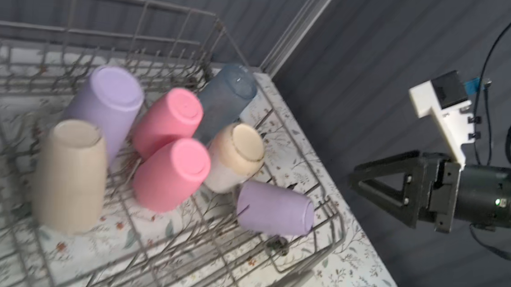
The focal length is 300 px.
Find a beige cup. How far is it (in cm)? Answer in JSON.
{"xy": [71, 167], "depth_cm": 30.9}
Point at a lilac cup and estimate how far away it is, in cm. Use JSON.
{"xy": [107, 101], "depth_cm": 32.9}
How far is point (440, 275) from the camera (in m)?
0.701
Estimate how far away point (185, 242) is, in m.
0.480
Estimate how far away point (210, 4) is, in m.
0.685
